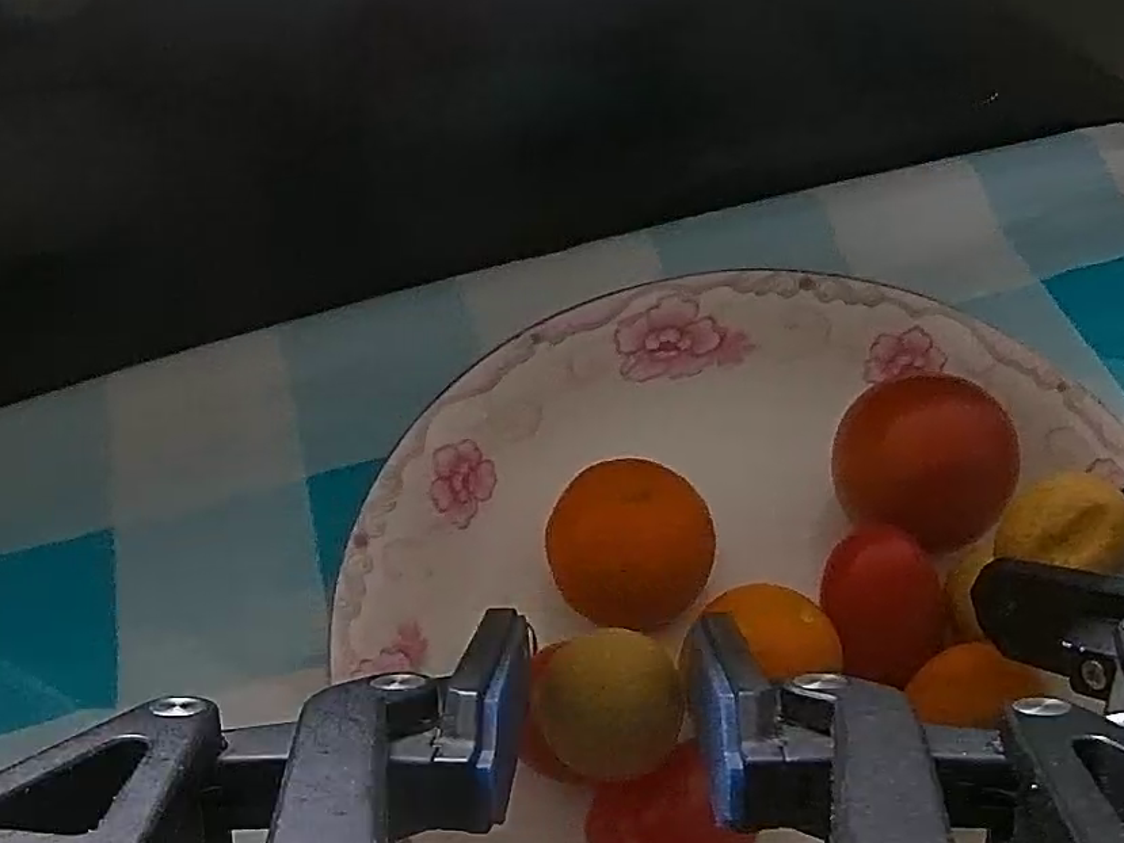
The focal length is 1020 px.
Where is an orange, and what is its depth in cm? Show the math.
Pixel: (629, 537)
Edge pixels: (545, 544), (715, 544)
Span in the image = 715 - 545 = 170 px
Real span ≈ 3.6 cm
Distance = focal length · real span / span in the image = 1020 · 3.6 / 170 = 21.6 cm
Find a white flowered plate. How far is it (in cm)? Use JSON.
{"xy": [727, 377], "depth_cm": 25.5}
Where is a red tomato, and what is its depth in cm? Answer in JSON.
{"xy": [924, 457], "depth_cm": 20.5}
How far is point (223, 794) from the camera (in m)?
0.09
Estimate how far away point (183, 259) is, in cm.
26.0
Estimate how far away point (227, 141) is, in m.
0.24
